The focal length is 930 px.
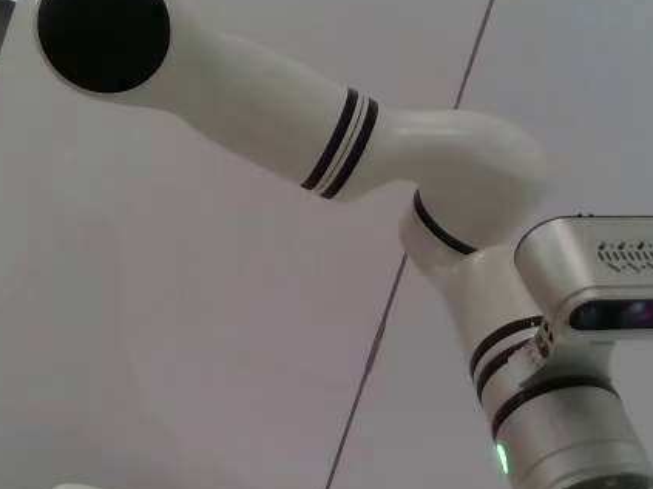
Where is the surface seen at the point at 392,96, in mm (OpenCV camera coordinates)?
(52, -117, 735)

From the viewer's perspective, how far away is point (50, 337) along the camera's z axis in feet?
2.381

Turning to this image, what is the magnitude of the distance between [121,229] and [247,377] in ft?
0.502

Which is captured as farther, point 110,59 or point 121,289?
point 121,289

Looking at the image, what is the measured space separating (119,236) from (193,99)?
0.338 m

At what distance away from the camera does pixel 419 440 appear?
0.761 meters

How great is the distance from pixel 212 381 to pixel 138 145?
194 millimetres

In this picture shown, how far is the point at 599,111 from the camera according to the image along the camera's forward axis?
0.754 metres

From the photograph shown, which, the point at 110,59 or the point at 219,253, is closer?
the point at 110,59

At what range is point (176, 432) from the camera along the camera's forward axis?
741mm

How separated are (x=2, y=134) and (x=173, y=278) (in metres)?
0.168

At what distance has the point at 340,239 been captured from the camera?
29.19 inches

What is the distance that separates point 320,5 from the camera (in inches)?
28.48

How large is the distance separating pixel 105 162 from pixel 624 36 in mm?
423

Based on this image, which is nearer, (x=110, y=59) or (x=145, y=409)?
(x=110, y=59)

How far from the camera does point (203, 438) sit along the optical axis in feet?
2.440

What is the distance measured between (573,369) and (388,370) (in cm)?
35.3

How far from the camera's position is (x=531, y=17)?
741mm

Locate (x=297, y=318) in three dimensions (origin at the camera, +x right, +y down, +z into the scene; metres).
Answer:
(-0.023, 0.059, 0.744)

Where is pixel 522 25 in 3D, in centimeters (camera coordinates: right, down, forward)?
(15.6, -17.4, 74.1)

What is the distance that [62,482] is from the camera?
2.410 ft
